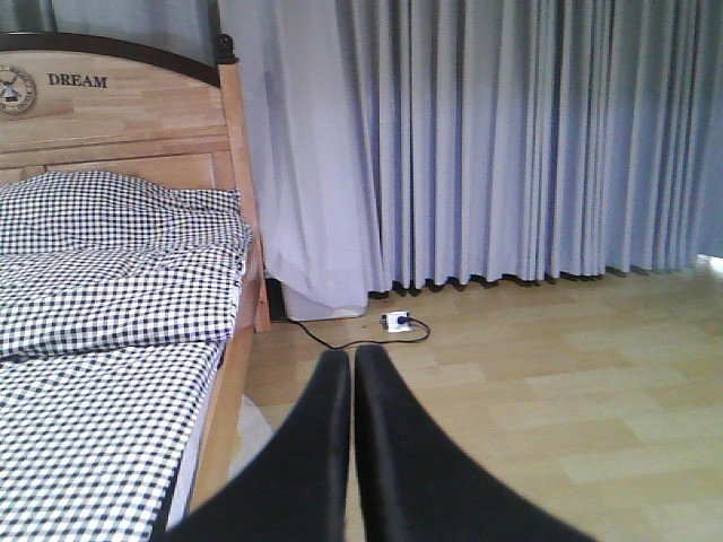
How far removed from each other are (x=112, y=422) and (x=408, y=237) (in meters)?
1.661

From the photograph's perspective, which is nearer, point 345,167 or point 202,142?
point 202,142

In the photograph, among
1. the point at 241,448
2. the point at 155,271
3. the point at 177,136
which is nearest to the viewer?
the point at 155,271

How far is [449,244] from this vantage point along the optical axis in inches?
98.24

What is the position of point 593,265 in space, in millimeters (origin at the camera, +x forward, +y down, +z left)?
(2546, 89, -1094)

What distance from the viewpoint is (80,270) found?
1376mm

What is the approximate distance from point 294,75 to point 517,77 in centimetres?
91.8

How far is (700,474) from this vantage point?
1.424m

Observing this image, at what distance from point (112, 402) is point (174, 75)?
4.279ft

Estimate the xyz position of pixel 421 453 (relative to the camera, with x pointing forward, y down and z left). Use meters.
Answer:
(0.079, 0.029, -0.010)

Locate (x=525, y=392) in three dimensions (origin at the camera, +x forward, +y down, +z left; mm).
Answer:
(1794, 466, -556)

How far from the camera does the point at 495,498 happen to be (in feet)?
0.220

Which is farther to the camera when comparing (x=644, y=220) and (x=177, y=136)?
(x=644, y=220)

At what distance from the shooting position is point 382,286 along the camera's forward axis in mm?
2474

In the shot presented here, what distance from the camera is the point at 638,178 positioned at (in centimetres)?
246.6

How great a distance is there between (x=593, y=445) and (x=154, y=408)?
46.65 inches

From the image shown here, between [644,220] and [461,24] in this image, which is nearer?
[461,24]

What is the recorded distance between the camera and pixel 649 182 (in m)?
2.473

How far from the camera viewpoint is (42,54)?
6.205 feet

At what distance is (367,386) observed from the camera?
99 millimetres

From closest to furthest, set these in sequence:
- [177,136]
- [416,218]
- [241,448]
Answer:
1. [241,448]
2. [177,136]
3. [416,218]

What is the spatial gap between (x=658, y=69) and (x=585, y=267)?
2.874 ft

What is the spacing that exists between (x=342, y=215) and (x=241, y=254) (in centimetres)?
68.2
